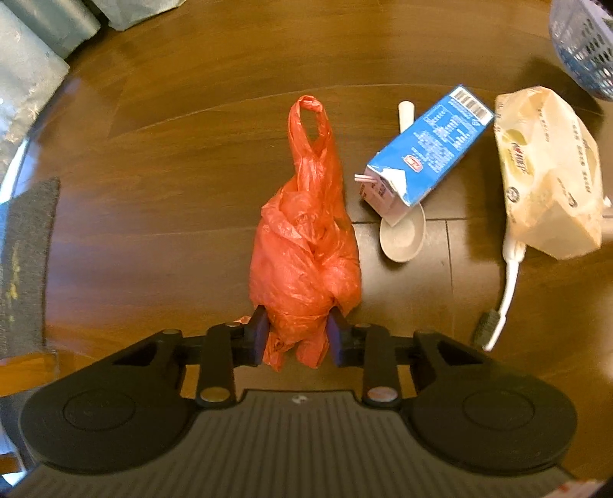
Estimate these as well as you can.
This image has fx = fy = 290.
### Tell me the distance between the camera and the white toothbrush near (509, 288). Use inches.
The white toothbrush near (509, 288) sits about 7.3 inches away.

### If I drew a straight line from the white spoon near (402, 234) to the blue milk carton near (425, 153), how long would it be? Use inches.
Roughly 2.6 inches.

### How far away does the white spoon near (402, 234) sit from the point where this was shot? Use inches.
It's 8.4 inches away.

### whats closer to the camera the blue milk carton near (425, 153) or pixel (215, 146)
Pretty sure it's the blue milk carton near (425, 153).

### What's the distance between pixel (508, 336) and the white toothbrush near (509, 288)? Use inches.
Straight line: 1.6 inches.

